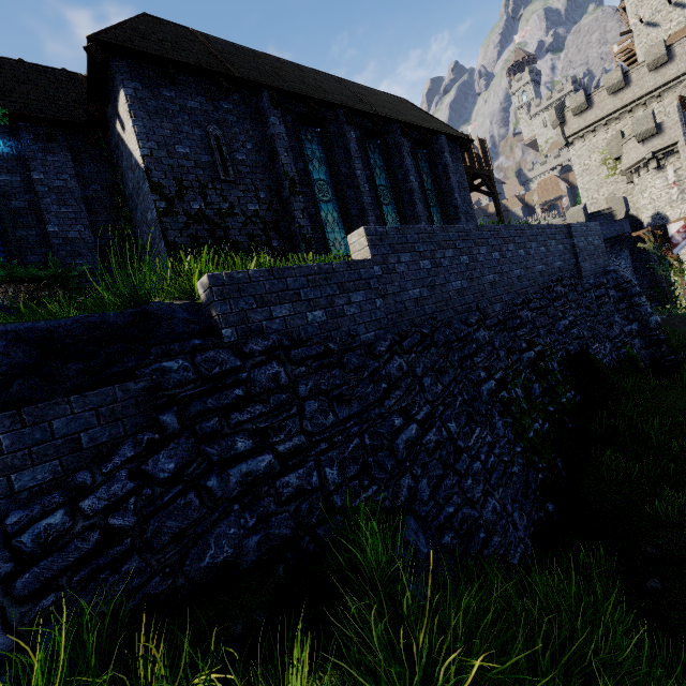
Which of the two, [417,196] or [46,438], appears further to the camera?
[417,196]

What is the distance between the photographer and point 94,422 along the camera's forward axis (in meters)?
3.57

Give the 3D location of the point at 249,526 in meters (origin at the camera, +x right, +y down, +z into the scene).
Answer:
(-1.07, 2.09, 3.90)

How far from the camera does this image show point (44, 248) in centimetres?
947

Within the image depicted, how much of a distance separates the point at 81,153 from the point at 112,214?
190cm

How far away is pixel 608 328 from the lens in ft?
40.0

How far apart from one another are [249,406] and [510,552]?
5.37m

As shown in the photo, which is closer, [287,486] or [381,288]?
[287,486]

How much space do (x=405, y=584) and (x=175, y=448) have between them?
105 inches

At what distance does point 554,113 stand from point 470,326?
42191 millimetres

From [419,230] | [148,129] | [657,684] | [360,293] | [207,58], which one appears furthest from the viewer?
[207,58]

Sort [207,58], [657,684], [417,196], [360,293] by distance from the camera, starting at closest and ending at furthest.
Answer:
[657,684]
[360,293]
[207,58]
[417,196]

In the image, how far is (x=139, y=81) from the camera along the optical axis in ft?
28.5

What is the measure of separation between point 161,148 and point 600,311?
14.8 m

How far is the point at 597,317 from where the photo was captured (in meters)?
12.1

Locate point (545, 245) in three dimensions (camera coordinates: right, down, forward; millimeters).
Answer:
(6475, -3109, 10992)

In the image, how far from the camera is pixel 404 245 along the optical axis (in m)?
6.89

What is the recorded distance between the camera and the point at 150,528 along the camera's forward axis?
3.38 meters

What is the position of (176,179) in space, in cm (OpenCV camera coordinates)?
(-432, -423, 888)

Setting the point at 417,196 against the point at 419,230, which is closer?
the point at 419,230

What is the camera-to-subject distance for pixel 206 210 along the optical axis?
925 centimetres

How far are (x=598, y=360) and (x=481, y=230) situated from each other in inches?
231

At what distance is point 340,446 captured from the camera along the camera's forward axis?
16.4 feet
